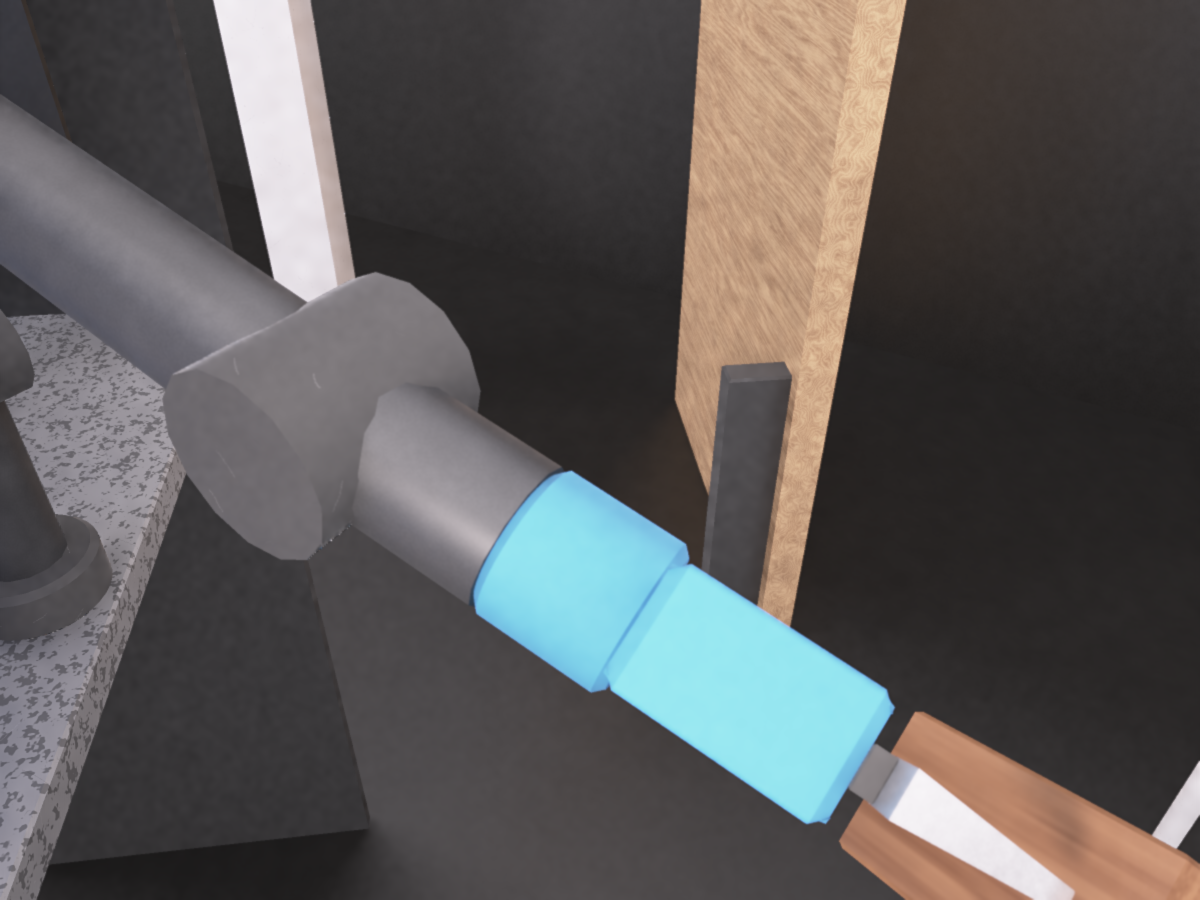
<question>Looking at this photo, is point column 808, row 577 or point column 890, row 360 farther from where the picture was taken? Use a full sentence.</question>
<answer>Looking at point column 808, row 577 and point column 890, row 360, the one further back is point column 890, row 360.</answer>
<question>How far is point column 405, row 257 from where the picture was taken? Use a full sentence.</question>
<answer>The estimated depth of point column 405, row 257 from the camera is 2983 mm.</answer>
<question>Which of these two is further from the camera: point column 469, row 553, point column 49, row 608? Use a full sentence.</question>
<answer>Of point column 469, row 553 and point column 49, row 608, the one sitting further away is point column 49, row 608.</answer>
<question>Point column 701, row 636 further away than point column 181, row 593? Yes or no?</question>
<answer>No.</answer>
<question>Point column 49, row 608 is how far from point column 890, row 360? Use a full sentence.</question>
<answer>A string stretched from point column 890, row 360 to point column 49, row 608 would measure 2263 mm.</answer>
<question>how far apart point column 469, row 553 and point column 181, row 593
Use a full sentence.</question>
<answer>The distance separating point column 469, row 553 and point column 181, row 593 is roughly 969 mm.</answer>
